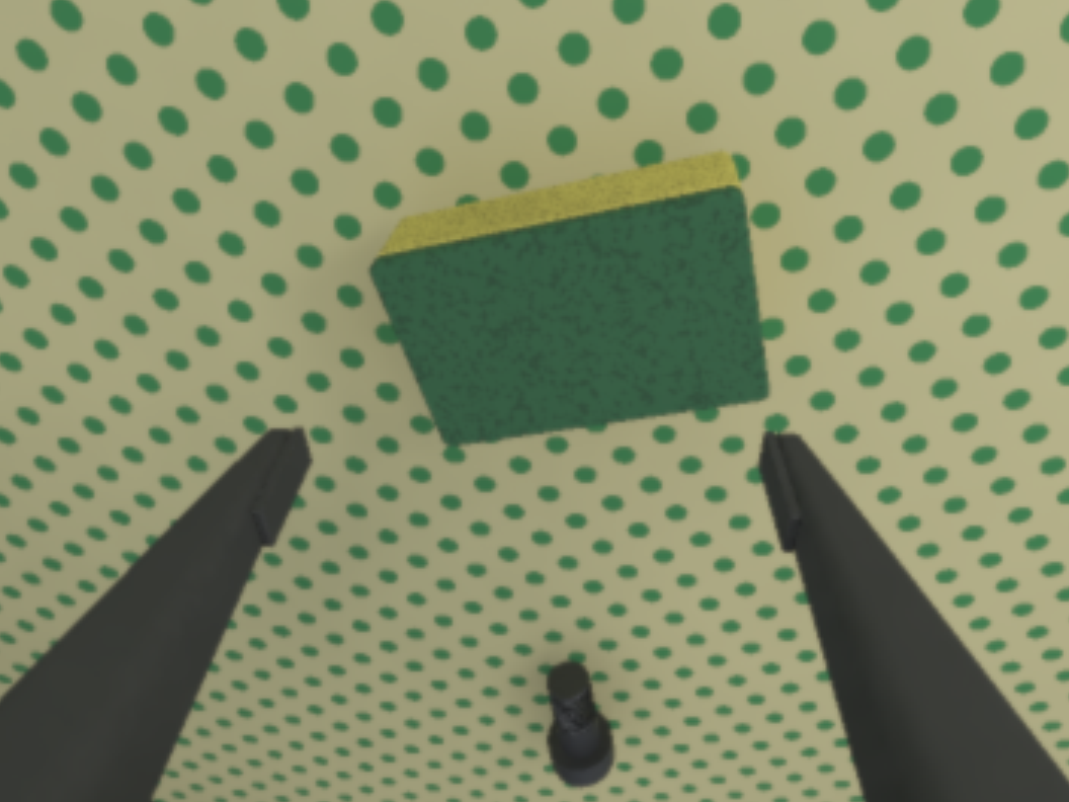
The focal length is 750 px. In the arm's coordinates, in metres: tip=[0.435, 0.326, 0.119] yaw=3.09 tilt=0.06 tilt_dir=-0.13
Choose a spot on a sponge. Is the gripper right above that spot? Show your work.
Sponge: pixel (581, 302)
Going straight down, the gripper lands at: (555, 329)
Error right in the picture: about 0.008 m
Error up in the picture: about 0.008 m
Picture right, in the arm's axes = (cos(yaw), sin(yaw)) = (cos(3.09), sin(3.09)) = (-0.999, 0.052)
Picture up, in the arm's axes = (-sin(yaw), cos(yaw)) = (-0.052, -0.999)
Move = error right * picture right + error up * picture up = 0.008 * (-0.999, 0.052) + 0.008 * (-0.052, -0.999) = (-0.008, -0.008) m
Goal = tip + move = (0.435, 0.326) + (-0.008, -0.008) = (0.427, 0.318) m
Distance to move = sqrt((-0.008)^2 + (-0.008)^2) = 0.011 m
Lined up (within 0.02 m)? 0.011 < 0.02, so yes
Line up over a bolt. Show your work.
Bolt: pixel (578, 727)
Going straight down, the gripper lands at: (555, 329)
Error right in the picture: about 0.006 m
Error up in the picture: about -0.213 m
Picture right, in the arm's axes = (cos(yaw), sin(yaw)) = (cos(3.09), sin(3.09)) = (-0.999, 0.052)
Picture up, in the arm's axes = (-sin(yaw), cos(yaw)) = (-0.052, -0.999)
Move = error right * picture right + error up * picture up = 0.006 * (-0.999, 0.052) + (-0.213) * (-0.052, -0.999) = (0.005, 0.213) m
Goal = tip + move = (0.435, 0.326) + (0.005, 0.213) = (0.440, 0.539) m
Distance to move = sqrt(0.005^2 + 0.213^2) = 0.213 m
Lined up to begin with (within 0.02 m)? 0.213 >= 0.02, so no
